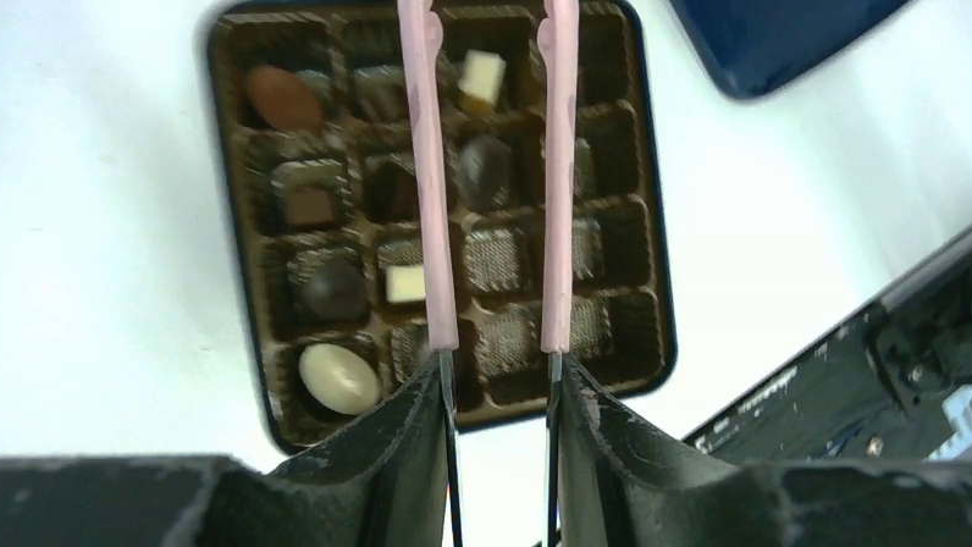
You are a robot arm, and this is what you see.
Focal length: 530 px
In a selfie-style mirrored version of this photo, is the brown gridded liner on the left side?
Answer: No.
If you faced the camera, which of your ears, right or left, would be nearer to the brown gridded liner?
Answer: Right.
